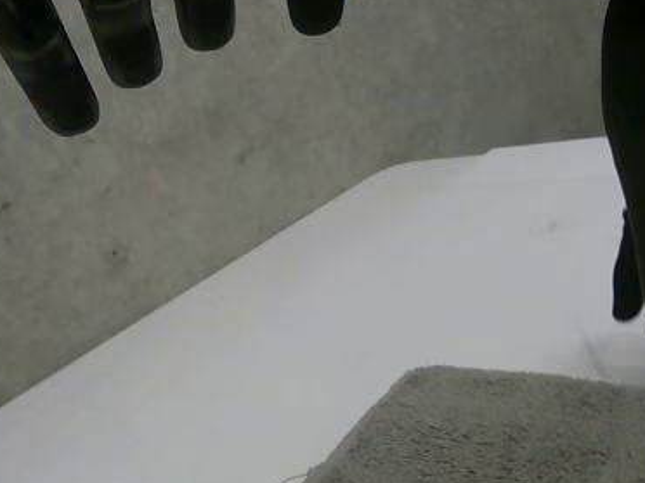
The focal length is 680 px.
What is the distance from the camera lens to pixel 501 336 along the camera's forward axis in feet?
1.44

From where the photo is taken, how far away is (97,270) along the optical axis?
718 mm

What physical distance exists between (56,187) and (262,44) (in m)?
0.32

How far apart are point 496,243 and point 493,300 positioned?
0.11m

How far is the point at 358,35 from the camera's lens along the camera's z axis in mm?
972

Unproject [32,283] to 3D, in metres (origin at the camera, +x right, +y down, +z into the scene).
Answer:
(-0.286, 0.042, 0.673)

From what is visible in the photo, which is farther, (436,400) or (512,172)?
(512,172)

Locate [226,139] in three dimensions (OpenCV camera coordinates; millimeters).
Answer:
(-115, -121, 827)

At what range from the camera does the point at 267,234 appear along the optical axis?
2.843 feet

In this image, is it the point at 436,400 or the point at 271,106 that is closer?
the point at 436,400

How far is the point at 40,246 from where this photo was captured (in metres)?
0.68

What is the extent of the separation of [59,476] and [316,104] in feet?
1.96

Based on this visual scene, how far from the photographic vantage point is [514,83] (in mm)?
1235

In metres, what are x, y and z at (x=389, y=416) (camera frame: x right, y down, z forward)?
(0.032, 0.084, 0.322)

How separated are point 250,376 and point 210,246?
0.32 metres

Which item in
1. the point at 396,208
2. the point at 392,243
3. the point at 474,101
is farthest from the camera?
the point at 474,101

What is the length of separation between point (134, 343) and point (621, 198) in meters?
0.48

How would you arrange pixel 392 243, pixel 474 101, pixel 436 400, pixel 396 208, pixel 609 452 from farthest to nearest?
pixel 474 101, pixel 396 208, pixel 392 243, pixel 436 400, pixel 609 452

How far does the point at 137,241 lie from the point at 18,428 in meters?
0.24

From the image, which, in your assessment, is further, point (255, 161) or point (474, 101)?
point (474, 101)

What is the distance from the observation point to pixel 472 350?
436mm

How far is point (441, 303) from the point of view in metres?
0.52

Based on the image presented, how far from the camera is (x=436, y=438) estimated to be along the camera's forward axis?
298mm
